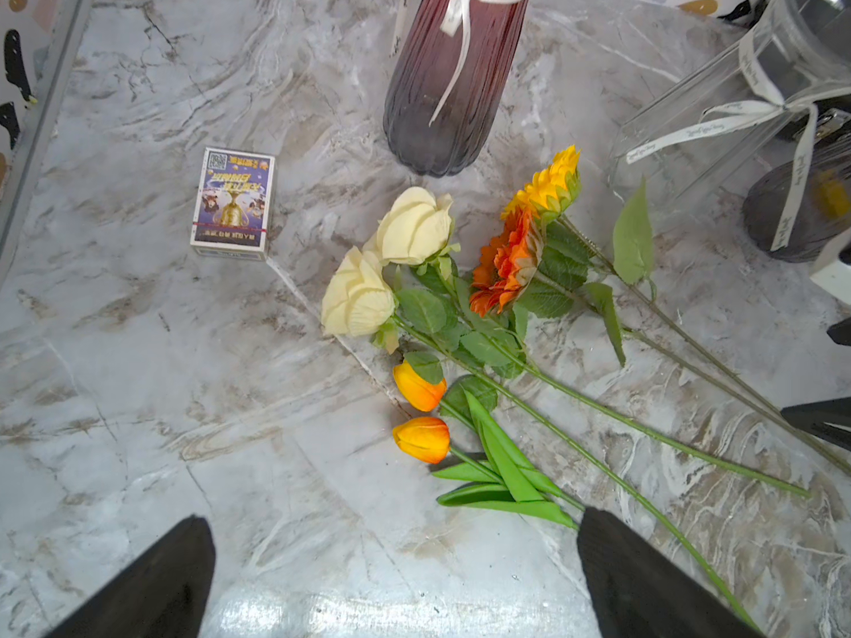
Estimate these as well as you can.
If I wanted my jaws lined up with the printed box located at column 232, row 204, how far would I slide sideways (metres)? Number only. Use signs: + is right.
Answer: -0.141
find the forward offset of the tulip leaves located at column 501, row 463 from the fingertips along the approach axis
(in metres) Number only.
Answer: 0.165
Along the gripper's axis, how far is the printed box located at column 232, row 204 ahead of the jaws (metres)? Number only.
Answer: 0.275
What's the along-axis gap between the gripper tips and the orange daisy located at column 508, row 262 (metres)? Number only.
Answer: 0.231
Q: lateral offset of the orange daisy located at column 508, row 262 from the end effector's fingertips. (in metres) Number only. Count right as positive.
Answer: 0.090
